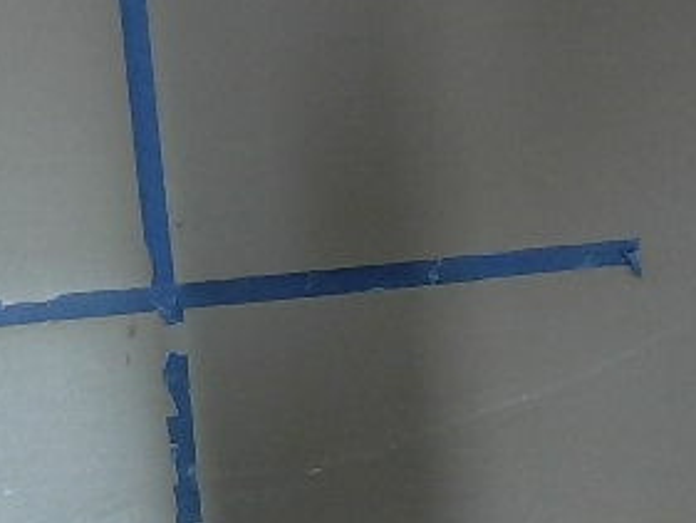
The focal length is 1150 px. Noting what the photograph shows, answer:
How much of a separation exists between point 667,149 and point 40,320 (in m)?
0.250

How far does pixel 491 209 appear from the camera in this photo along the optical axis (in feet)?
1.482

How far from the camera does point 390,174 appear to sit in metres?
0.445

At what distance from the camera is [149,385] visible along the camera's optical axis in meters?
0.439

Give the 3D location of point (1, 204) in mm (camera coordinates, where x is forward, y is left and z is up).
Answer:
(425, 131, 22)

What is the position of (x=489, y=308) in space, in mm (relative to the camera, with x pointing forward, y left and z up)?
(455, -54, -19)

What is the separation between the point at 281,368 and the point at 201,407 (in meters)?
0.035

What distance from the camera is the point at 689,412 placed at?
0.470 metres

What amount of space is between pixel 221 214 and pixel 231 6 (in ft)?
0.254

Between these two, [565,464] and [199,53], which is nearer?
[199,53]

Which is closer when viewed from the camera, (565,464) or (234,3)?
(234,3)

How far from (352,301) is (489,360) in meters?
0.059

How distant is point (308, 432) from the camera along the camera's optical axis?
449mm

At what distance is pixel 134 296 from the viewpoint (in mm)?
435

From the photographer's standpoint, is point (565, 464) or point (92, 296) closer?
point (92, 296)

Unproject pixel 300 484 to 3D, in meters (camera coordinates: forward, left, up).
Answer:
(0.450, 0.019, -0.088)

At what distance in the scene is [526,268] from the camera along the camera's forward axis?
0.455 m

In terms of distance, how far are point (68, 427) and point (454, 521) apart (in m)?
0.158

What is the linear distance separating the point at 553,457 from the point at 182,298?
16.0 centimetres

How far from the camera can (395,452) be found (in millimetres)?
455

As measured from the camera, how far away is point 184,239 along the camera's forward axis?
43.6 centimetres
